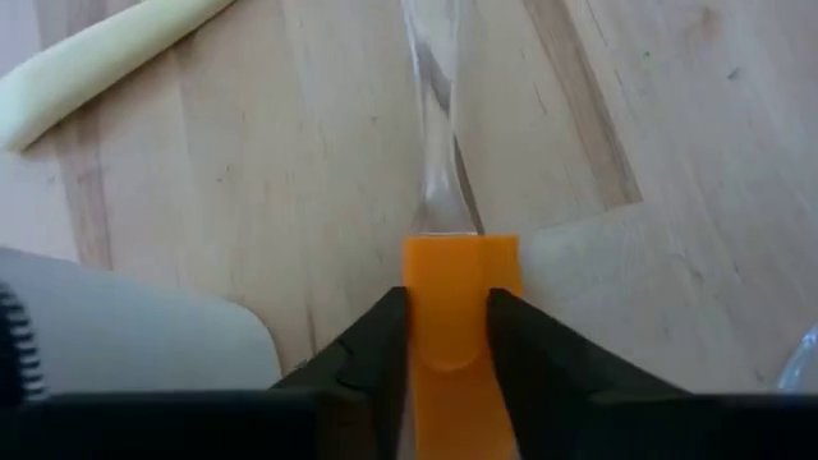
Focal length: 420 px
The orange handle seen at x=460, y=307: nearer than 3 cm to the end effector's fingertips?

Yep

